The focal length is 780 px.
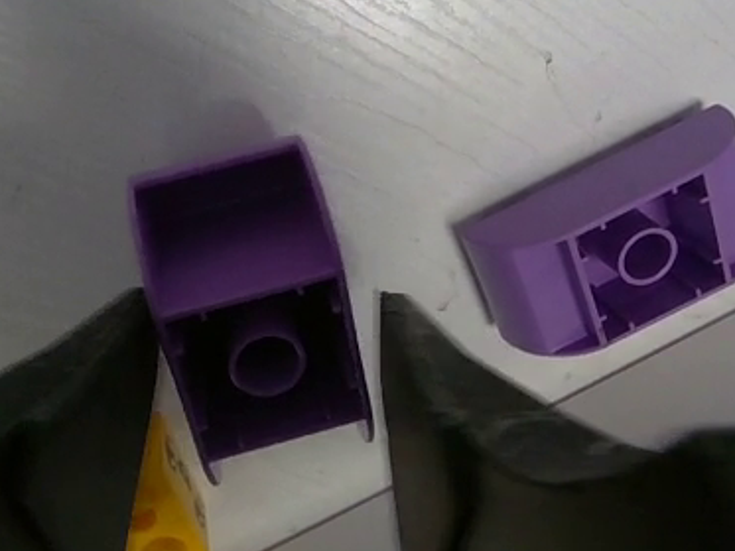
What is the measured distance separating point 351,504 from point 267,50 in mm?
121

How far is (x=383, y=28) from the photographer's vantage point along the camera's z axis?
0.15m

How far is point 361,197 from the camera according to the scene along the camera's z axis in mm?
167

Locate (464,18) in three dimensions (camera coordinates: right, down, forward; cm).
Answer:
(1.9, -5.2, 15.5)

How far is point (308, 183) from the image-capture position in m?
0.14

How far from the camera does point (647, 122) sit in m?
0.18

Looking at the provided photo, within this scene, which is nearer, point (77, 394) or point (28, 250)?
point (77, 394)

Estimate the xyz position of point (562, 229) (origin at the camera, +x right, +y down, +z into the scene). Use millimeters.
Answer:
(39, -9, 159)

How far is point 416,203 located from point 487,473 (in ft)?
0.36

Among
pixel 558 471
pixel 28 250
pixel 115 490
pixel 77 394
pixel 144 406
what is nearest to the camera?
pixel 558 471

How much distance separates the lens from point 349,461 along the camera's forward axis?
0.658ft

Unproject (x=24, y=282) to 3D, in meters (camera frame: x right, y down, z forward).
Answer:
(-0.072, 0.002, 0.156)

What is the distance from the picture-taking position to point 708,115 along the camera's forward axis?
17.2cm

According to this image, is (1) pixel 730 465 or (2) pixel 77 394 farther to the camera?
(2) pixel 77 394

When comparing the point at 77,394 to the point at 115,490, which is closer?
the point at 77,394

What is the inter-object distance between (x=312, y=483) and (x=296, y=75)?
0.10 m

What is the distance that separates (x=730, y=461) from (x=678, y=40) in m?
0.15

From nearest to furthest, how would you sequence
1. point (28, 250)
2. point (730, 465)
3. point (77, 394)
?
1. point (730, 465)
2. point (77, 394)
3. point (28, 250)

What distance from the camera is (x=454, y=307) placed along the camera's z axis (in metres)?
0.19

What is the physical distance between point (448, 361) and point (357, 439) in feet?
0.32

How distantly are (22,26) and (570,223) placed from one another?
0.11m

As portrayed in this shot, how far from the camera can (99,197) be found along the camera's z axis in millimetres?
152

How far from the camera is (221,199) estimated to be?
14.0 centimetres
